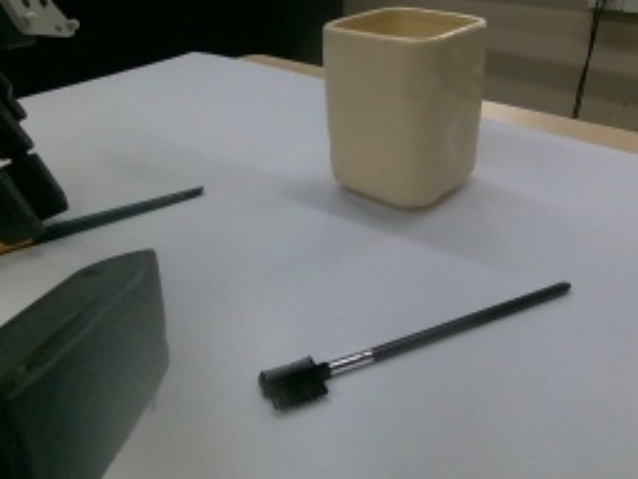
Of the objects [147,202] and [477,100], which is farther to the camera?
[147,202]

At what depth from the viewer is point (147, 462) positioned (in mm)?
208

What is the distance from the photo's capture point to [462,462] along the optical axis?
7.60 inches

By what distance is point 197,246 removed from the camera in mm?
331

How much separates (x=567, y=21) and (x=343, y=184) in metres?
1.278

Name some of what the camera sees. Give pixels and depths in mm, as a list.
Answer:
- cream square cup [405, 107]: 302 mm

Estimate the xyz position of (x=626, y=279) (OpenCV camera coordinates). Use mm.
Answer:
(164, 21, 271)

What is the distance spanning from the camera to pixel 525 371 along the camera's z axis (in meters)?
0.226

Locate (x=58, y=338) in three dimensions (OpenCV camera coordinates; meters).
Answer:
(-0.028, 0.011, 0.062)

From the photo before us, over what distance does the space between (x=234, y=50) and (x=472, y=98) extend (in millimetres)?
964

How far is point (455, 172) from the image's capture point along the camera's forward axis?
0.346 meters

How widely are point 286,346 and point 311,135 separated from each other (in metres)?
0.255

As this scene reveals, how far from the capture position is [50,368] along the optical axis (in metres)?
0.059

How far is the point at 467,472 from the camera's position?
19.0cm

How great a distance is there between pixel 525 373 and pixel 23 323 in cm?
20.7

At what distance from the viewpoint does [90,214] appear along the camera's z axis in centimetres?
36.7

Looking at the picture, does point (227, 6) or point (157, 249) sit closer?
point (157, 249)

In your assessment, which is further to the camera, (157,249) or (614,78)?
(614,78)
